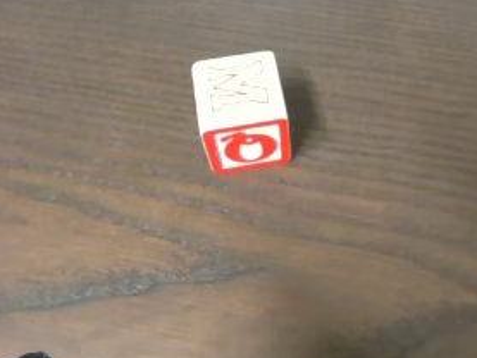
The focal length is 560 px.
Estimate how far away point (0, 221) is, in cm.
20.2
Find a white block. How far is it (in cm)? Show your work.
Pixel: (241, 112)
Edge pixels: (232, 55), (251, 169)
Size in pixels = sqrt((251 - 232)^2 + (169 - 55)^2) = 116 px
True size ≈ 4.1 cm
Distance = focal length * true size / size in pixels = 560 * 4.1 / 116 = 19.8 cm
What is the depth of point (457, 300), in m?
0.19
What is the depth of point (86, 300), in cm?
18.8
